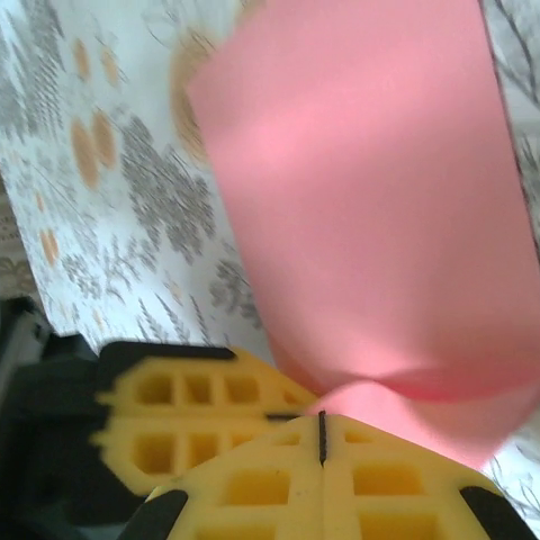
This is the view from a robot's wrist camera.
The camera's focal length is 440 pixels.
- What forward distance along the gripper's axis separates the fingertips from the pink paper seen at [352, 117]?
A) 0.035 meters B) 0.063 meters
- A)
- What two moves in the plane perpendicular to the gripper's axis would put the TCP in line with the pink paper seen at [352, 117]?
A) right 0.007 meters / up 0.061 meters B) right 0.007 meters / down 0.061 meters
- A)
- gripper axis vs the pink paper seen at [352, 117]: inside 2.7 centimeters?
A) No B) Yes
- A)
